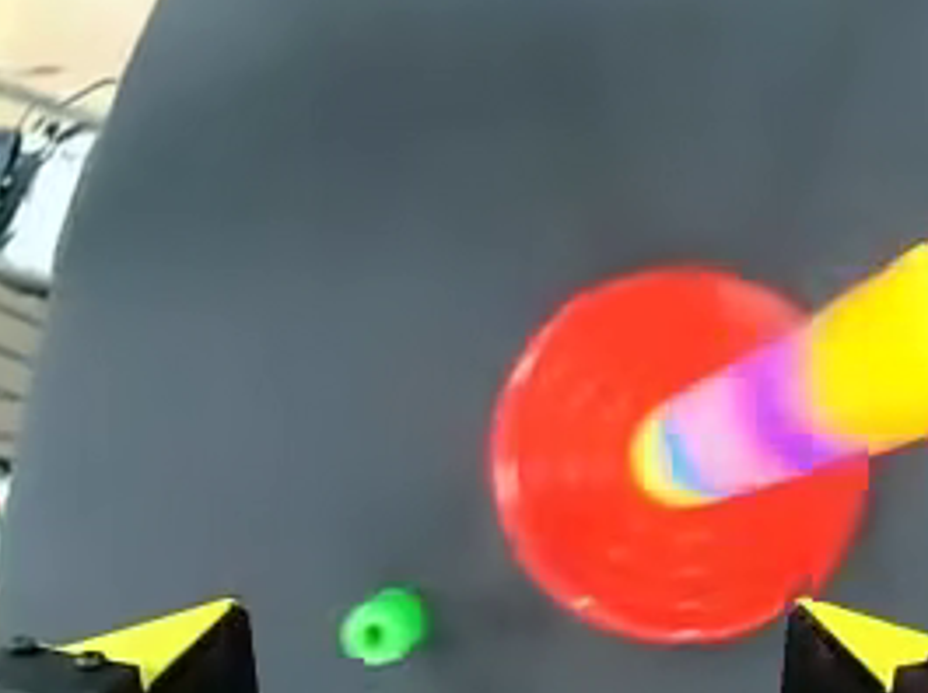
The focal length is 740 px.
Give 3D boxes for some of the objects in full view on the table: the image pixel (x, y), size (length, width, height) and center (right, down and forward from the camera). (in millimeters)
small green object: [379, 631], [28, 26, 55], [-31, 118, 300] mm

